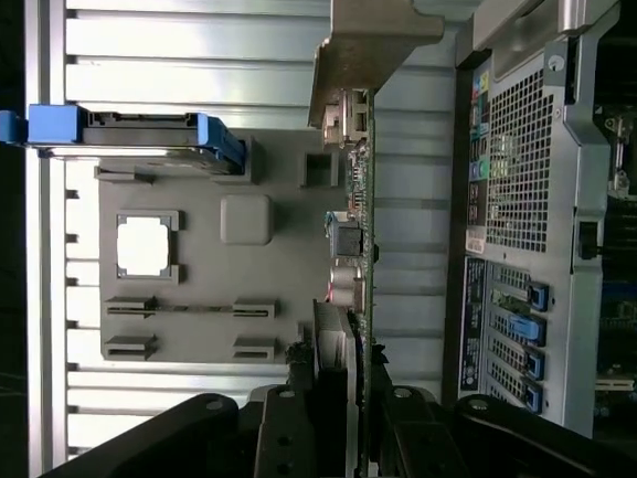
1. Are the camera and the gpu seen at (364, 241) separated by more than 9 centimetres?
Yes
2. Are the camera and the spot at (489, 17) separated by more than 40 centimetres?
No
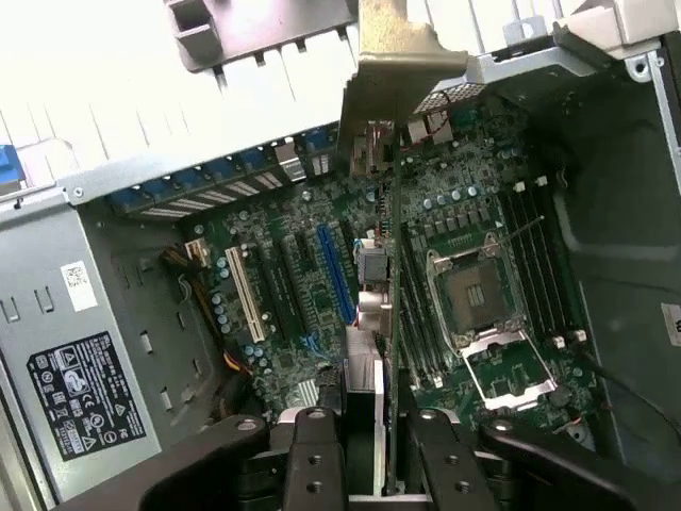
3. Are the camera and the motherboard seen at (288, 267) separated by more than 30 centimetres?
Yes
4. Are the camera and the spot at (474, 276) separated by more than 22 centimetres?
Yes
